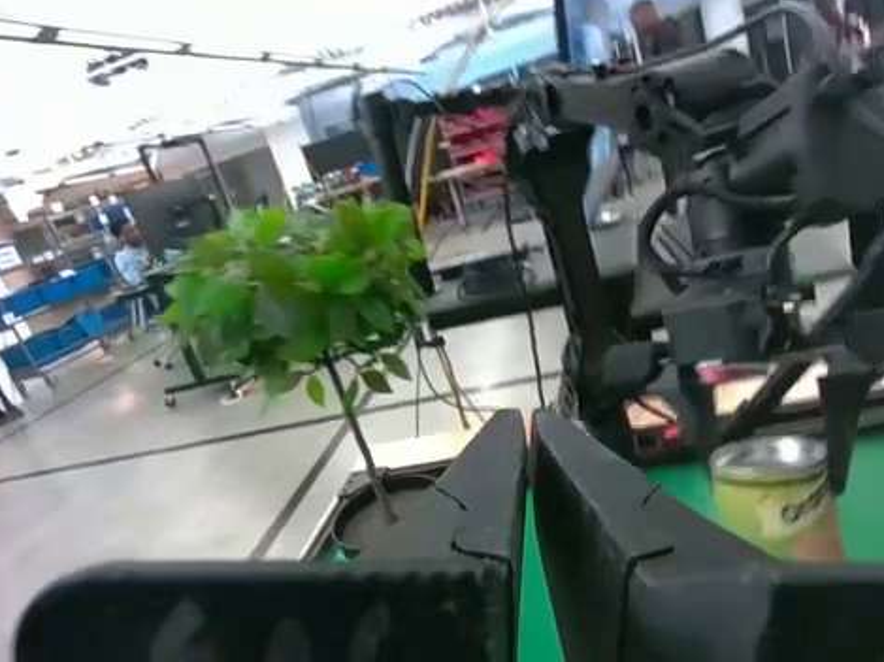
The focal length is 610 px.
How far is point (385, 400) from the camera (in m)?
3.512
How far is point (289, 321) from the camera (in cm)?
46.2
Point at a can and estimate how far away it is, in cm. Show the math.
Pixel: (773, 498)
Edges: (718, 512), (829, 493)
Size in the image = √((829 − 718)² + (512 − 493)²) = 113 px
True size ≈ 6.2 cm
Distance from the camera = focal length × true size ÷ size in the image = 610 × 6.2 ÷ 113 = 33.5 cm
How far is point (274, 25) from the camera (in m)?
4.518
